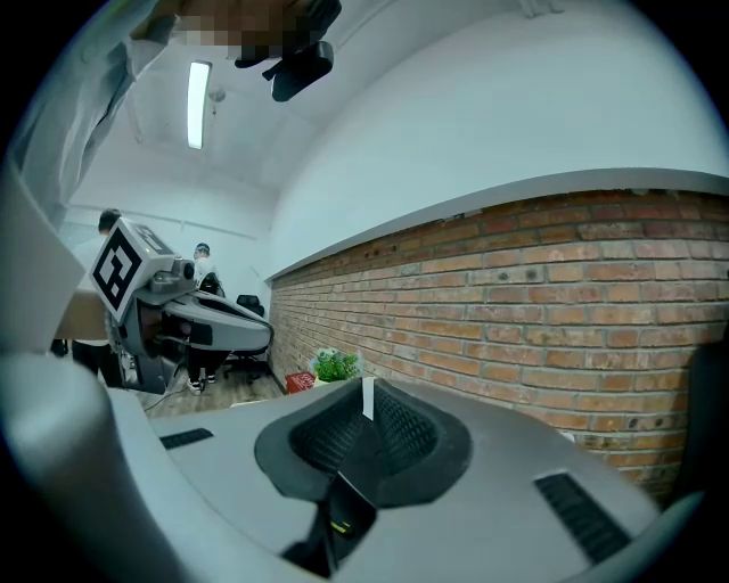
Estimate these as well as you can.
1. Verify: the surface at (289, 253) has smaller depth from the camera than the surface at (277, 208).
yes
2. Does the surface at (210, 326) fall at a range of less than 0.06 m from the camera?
no
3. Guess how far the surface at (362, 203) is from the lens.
0.81 m
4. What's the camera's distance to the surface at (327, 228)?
1.07 m
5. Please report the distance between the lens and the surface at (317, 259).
1.31 m
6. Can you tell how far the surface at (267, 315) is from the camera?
2.89 m
